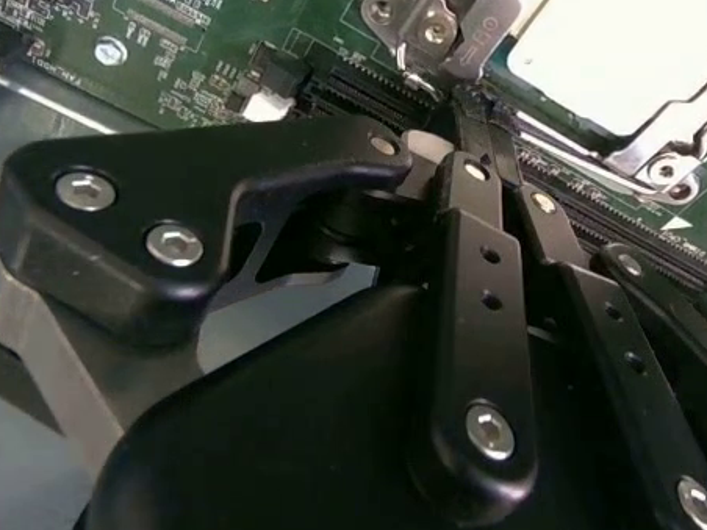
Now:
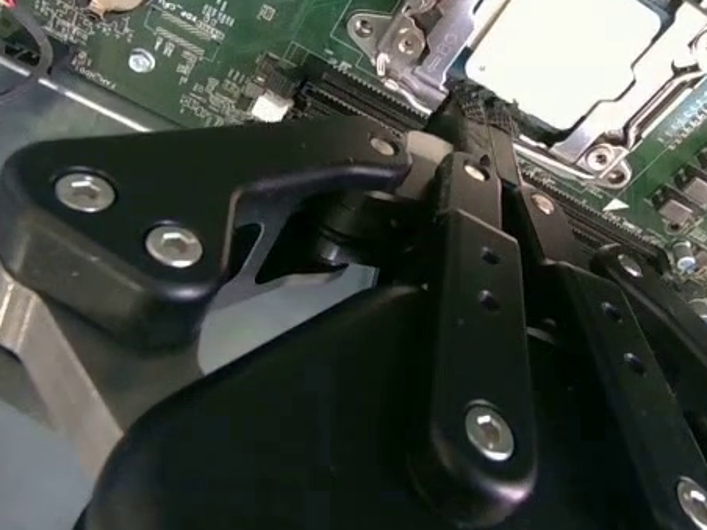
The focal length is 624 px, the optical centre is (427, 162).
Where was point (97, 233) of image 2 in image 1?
on the gripper
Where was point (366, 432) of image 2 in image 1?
on the gripper
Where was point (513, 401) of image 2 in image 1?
on the gripper
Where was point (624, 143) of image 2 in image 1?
[695, 152]
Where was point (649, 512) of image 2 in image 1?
on the gripper
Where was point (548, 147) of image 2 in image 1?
[602, 157]
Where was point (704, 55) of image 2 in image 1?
out of view
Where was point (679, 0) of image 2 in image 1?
out of view
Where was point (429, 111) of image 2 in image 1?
hidden
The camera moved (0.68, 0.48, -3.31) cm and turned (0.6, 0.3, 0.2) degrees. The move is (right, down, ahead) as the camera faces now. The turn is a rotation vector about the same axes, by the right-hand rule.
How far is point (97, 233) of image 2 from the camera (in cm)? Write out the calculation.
Same point in image 1: it moves with the camera, so can't triangulate
Depth by eye ≈ 6.6 cm
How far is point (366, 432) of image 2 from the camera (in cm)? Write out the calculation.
Same point in image 1: it moves with the camera, so can't triangulate
Depth by eye ≈ 6.4 cm
